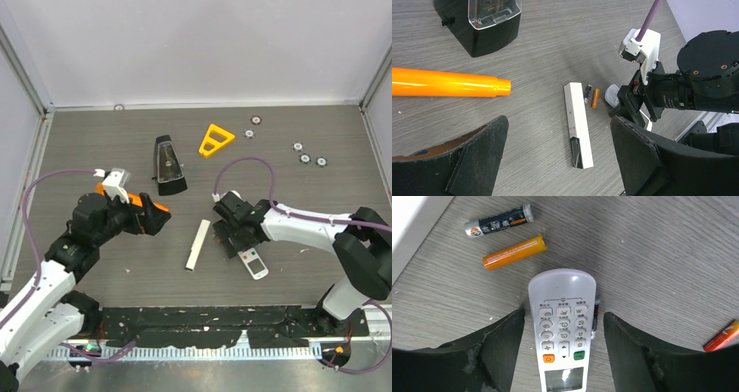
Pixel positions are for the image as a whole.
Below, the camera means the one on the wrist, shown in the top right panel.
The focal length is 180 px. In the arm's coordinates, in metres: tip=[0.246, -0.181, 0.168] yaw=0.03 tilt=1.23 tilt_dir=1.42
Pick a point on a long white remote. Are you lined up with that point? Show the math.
Long white remote: pixel (578, 124)
Going straight down, the gripper lands at: (517, 137)
Error right in the image: about 0.097 m
Error up in the image: about 0.023 m
Image right, in the arm's axes = (cos(yaw), sin(yaw)) = (cos(0.03), sin(0.03)) = (1.000, 0.030)
Image up, in the arm's axes = (-sin(yaw), cos(yaw)) = (-0.030, 1.000)
Move = error right * image right + error up * image up = 0.097 * (1.000, 0.030) + 0.023 * (-0.030, 1.000) = (0.096, 0.026) m
New position = tip + move = (0.246, -0.181) + (0.096, 0.026) = (0.342, -0.155) m
Distance to move = sqrt(0.096^2 + 0.026^2) = 0.099 m
Lined up (within 0.02 m)? 0.099 >= 0.02, so no
